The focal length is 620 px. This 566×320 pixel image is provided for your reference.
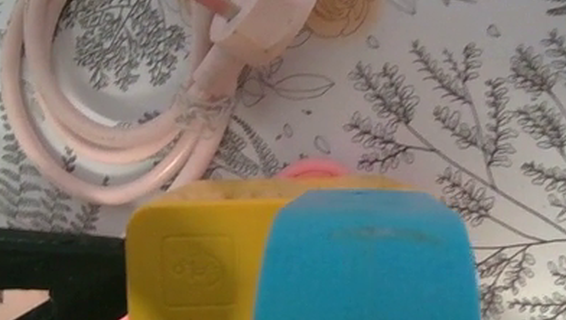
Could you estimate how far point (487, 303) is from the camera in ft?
0.61

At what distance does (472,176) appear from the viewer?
18.5 centimetres

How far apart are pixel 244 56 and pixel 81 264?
3.39 inches

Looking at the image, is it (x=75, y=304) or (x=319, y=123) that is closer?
(x=75, y=304)

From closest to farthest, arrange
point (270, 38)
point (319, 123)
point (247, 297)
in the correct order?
point (247, 297) → point (270, 38) → point (319, 123)

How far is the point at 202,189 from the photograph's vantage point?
12.6 centimetres

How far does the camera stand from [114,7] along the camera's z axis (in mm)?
237

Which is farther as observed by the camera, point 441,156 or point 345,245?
point 441,156

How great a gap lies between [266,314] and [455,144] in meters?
0.14

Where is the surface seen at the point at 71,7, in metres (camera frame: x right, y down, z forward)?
(-0.082, -0.059, 0.246)

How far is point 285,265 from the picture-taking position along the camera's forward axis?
6.8cm

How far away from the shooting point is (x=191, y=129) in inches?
8.25

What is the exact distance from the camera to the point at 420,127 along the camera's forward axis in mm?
192

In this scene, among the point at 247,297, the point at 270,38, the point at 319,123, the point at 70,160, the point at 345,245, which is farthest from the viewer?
the point at 70,160

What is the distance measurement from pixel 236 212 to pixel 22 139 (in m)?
0.17

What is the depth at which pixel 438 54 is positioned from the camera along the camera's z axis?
189 mm

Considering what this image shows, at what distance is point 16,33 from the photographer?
0.25 meters

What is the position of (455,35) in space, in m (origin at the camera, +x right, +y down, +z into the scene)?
(0.053, -0.038, 0.187)

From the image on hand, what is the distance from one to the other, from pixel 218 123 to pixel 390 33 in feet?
0.21

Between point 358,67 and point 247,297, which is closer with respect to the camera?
point 247,297

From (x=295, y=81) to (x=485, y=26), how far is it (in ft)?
0.21

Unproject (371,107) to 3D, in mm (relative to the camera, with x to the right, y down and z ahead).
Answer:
(29, -17, 198)

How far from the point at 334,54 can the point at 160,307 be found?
0.12 meters
